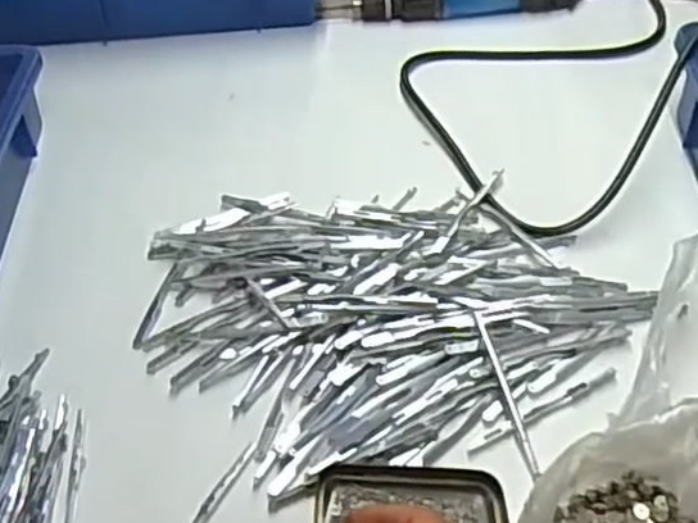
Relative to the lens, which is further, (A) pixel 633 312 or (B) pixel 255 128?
(B) pixel 255 128

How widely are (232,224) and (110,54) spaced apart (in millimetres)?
255

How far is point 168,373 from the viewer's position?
49.5 cm

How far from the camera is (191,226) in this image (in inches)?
22.23

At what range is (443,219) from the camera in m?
0.570

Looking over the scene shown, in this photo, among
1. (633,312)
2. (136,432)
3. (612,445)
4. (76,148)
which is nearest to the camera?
(612,445)

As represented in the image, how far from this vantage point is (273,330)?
0.504 metres

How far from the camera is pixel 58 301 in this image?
0.528 m

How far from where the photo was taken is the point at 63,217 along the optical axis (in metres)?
0.576

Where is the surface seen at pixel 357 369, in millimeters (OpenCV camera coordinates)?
(3, 63, 489)

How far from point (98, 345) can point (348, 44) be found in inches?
15.12

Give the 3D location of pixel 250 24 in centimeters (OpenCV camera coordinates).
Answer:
(-9.4, -22.6, 72.7)

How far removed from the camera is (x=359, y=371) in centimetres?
48.8

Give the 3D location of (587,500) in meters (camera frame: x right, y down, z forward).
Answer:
(0.122, 0.122, 0.448)

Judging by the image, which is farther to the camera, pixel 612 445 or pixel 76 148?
pixel 76 148

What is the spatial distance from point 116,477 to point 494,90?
451 millimetres

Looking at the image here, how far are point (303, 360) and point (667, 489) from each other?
0.205 metres

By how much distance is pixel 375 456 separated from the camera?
457 millimetres

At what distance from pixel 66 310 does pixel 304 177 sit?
0.212m

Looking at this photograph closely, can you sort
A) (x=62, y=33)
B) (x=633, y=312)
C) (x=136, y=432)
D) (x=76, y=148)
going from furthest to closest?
(x=62, y=33) → (x=76, y=148) → (x=633, y=312) → (x=136, y=432)

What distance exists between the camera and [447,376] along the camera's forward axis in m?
0.488

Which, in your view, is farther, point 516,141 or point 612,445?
point 516,141

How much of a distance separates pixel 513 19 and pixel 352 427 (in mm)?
454
